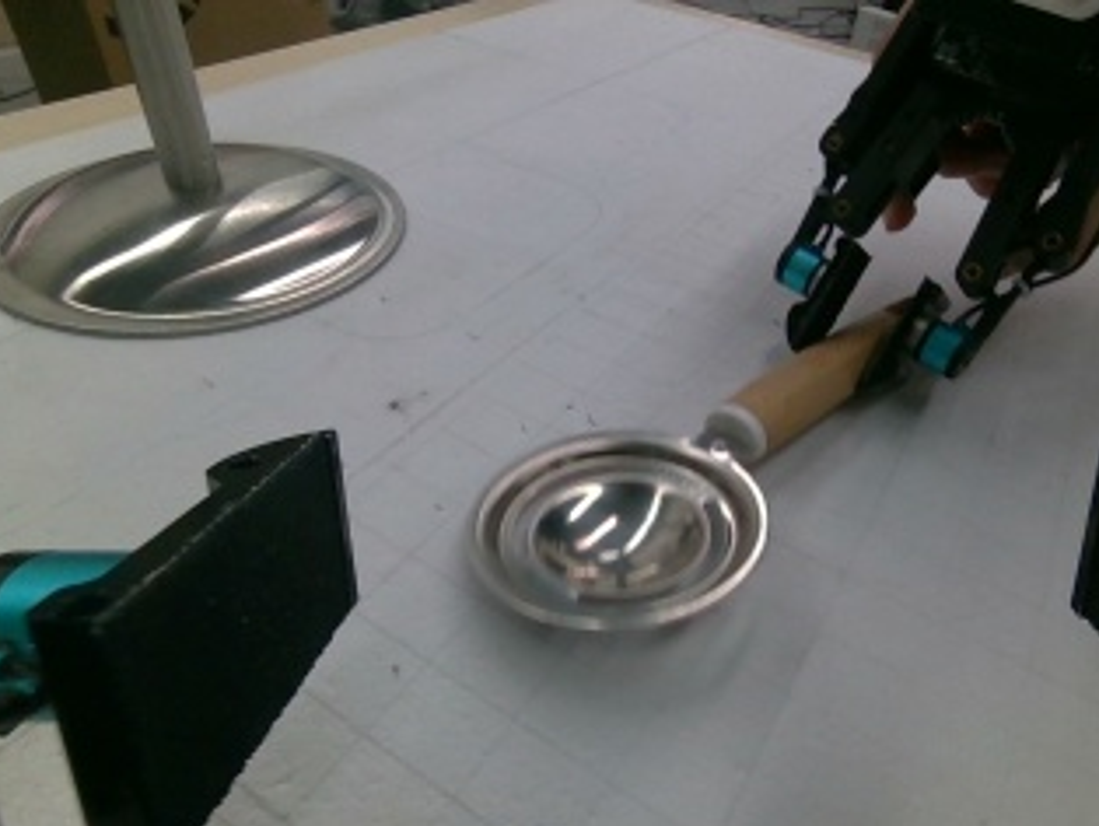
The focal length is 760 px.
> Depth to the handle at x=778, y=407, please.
About 22.0 cm
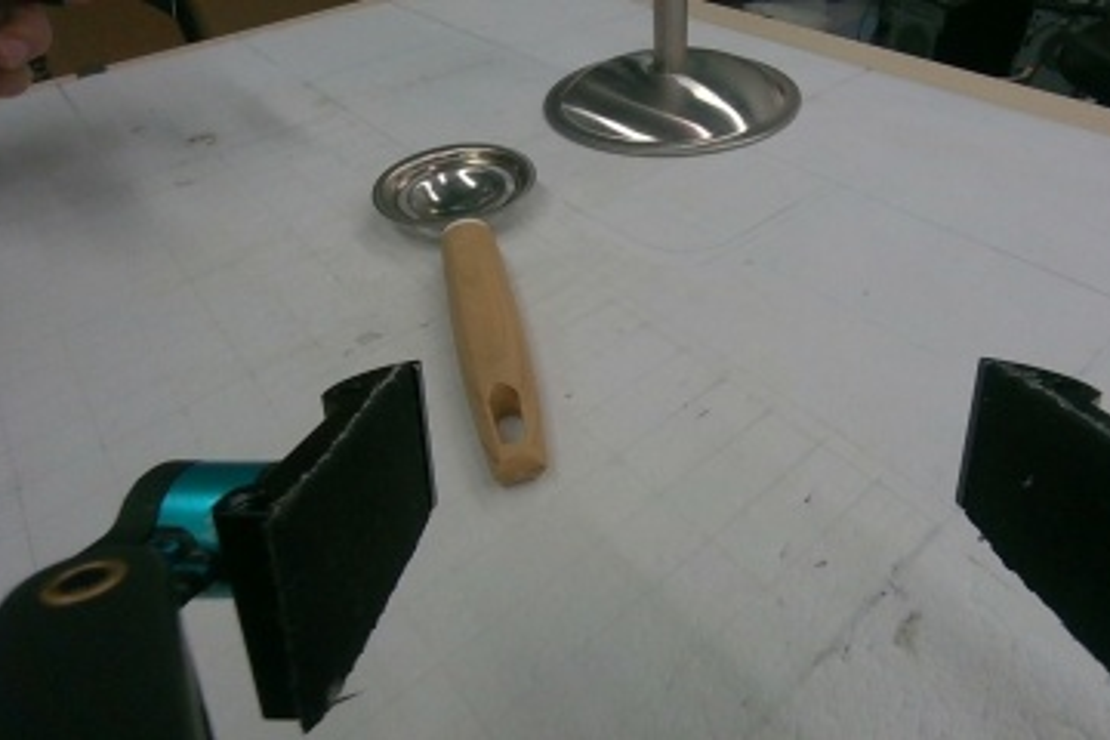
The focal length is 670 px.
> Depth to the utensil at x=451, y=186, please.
About 31.3 cm
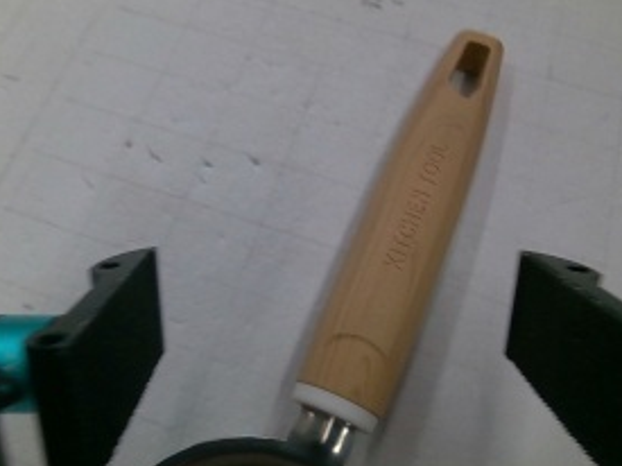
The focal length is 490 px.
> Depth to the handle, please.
About 11.2 cm
